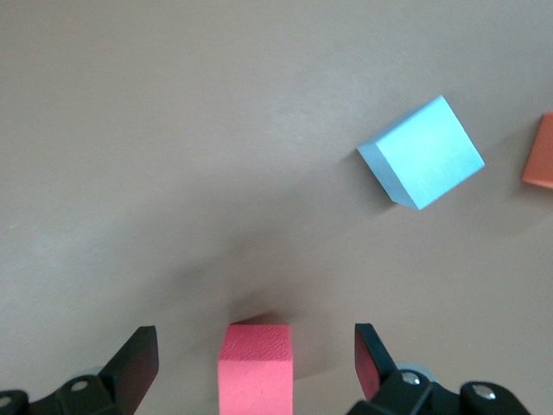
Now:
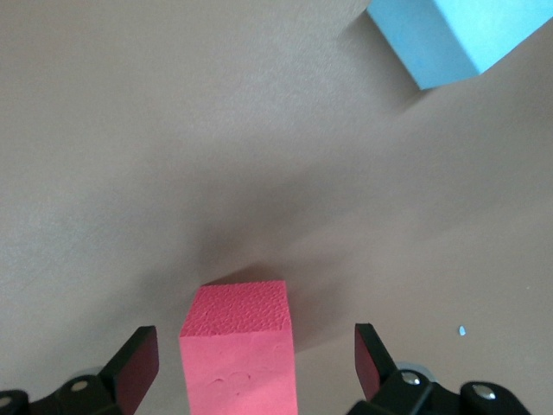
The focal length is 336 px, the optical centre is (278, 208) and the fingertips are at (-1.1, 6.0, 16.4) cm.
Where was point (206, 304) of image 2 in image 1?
[234, 338]
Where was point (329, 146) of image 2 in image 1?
[327, 231]
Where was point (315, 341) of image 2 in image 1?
[309, 371]
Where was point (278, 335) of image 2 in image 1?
[283, 365]
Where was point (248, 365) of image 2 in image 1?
[261, 383]
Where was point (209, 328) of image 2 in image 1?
[237, 356]
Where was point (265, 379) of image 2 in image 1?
[272, 394]
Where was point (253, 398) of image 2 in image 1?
[263, 407]
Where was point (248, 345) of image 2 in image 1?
[263, 369]
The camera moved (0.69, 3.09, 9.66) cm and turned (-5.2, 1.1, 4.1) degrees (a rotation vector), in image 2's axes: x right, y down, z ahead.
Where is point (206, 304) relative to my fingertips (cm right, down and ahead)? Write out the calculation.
In image 1: (234, 338)
Lens distortion: small
Without the rotation = (234, 338) rotated by (5.2, -1.1, -4.1) degrees = (237, 307)
Disparity in x = 237 - 206 = 31 px
Pixels from centre = 237 - 278 = -41 px
Depth = (focal length * move right - pixels from centre * move ahead) / disparity = (336 * 0.69 - (-41) * 9.66) / 31 = (231.84 - (-396.06)) / 31 = 627.9 / 31 = 20.3 cm
Right of the camera = (x - centre x) * depth / focal length = (206 - 278) * 20.3 / 336 = -4.4 cm
Down from the camera = (y - centre y) * depth / focal length = (304 - 208) * 20.3 / 336 = 5.8 cm
Offset = (right, down, depth) - fingertips = (-4.4, 5.8, 20.3) - (-1.1, 6.0, 16.4) = (-3.3, -0.2, 3.9) cm
Would the fingertips close on that exact spot? no
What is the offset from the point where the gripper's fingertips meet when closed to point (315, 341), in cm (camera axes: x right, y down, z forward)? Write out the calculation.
In image 1: (309, 371)
Lens distortion: small
Without the rotation = (309, 371) rotated by (5.2, -1.1, -4.1) degrees = (311, 332)
Disparity in y = 332 - 341 = -9 px, too small to triangulate
Estimated depth ≈ 24.2 cm
Right of the camera = (x - centre x) * depth / focal length = (315 - 278) * 24.2 / 336 = 2.7 cm
Down from the camera = (y - centre y) * depth / focal length = (341 - 208) * 24.2 / 336 = 9.6 cm
Offset = (right, down, depth) - fingertips = (2.7, 9.6, 24.2) - (-1.1, 6.0, 16.4) = (3.8, 3.6, 7.8) cm
Would the fingertips close on that exact spot? no
